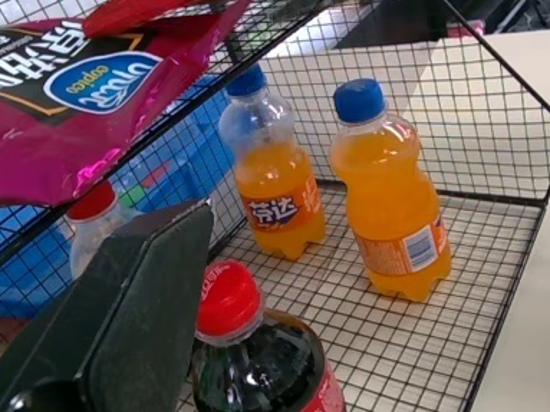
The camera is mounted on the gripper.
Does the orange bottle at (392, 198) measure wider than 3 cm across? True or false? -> true
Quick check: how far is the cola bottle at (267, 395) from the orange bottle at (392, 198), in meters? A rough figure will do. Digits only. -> 0.15
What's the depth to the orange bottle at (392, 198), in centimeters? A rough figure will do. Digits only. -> 34
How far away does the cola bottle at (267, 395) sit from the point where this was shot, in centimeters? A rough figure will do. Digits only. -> 23
